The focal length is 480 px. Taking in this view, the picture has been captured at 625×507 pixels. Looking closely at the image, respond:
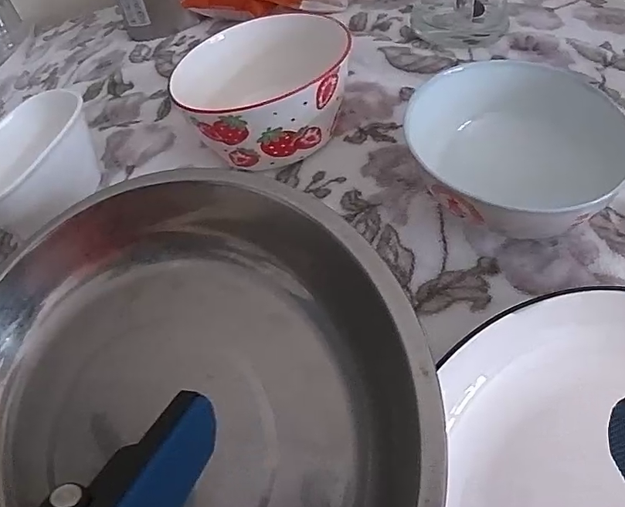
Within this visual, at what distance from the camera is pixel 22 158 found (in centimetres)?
33.4

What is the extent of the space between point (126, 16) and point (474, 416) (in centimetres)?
51.0

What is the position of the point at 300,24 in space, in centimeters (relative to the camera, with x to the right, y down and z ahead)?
(-1.3, -15.5, 29.7)

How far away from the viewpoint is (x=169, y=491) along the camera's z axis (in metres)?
0.086

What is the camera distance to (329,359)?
0.174 m

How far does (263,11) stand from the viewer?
409mm

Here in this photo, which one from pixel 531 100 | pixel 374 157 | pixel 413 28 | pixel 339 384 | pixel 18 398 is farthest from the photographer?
pixel 413 28

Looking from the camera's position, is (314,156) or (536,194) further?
(314,156)

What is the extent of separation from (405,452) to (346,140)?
211 millimetres

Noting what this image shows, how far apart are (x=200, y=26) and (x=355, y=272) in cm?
40.4

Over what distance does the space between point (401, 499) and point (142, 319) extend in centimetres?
14.1

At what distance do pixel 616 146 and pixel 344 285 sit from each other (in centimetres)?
15.1

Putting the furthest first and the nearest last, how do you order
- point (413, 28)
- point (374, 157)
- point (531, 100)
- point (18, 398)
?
1. point (413, 28)
2. point (374, 157)
3. point (531, 100)
4. point (18, 398)

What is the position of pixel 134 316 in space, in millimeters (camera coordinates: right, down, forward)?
(-85, 29, 211)

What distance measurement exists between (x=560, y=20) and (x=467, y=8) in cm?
11.4

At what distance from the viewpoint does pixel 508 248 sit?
0.730 ft

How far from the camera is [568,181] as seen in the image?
0.212 meters

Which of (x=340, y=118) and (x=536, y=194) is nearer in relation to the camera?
(x=536, y=194)

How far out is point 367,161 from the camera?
11.00 inches

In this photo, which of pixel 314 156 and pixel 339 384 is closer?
pixel 339 384

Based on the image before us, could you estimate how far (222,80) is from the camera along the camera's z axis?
314 mm

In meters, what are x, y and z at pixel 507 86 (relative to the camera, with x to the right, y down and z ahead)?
(0.105, -0.094, 0.236)

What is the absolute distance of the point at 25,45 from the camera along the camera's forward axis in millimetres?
575
